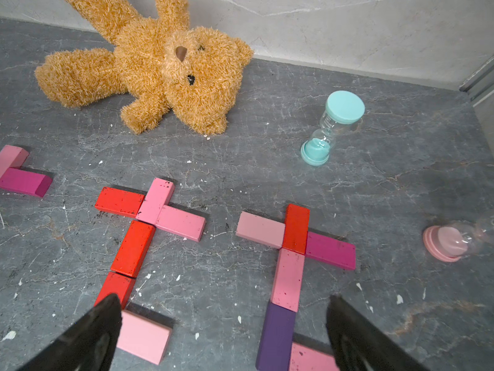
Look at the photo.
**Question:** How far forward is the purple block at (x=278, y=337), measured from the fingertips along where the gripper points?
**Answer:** 6.8 centimeters

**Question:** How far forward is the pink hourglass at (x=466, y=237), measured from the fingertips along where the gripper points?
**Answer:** 13.4 centimeters

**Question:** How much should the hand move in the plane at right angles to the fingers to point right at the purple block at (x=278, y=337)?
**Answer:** Right: 5.4 centimeters / down: 14.5 centimeters

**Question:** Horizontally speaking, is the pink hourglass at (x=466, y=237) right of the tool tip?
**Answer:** Yes

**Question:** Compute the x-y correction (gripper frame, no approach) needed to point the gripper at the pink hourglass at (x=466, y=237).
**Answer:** Right: 28.3 centimeters / down: 7.3 centimeters

